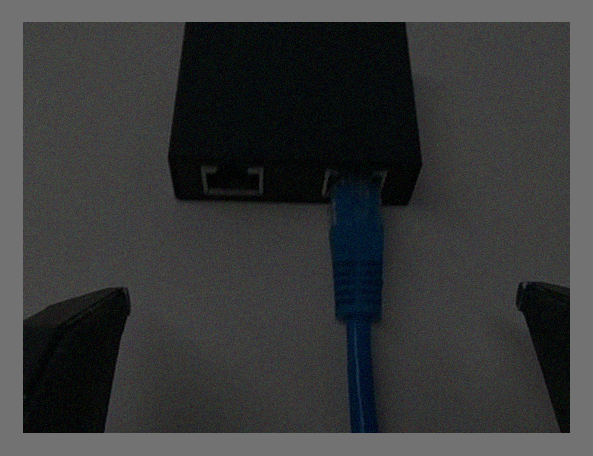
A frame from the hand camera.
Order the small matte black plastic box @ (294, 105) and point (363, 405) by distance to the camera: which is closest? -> point (363, 405)
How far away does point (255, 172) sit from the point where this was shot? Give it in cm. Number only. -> 13.0
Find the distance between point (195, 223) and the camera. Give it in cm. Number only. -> 13.8
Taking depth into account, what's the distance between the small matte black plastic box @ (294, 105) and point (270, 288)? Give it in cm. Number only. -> 4.2
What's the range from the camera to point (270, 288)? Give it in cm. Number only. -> 13.0
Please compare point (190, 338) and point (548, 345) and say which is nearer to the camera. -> point (548, 345)
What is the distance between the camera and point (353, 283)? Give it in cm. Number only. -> 12.2
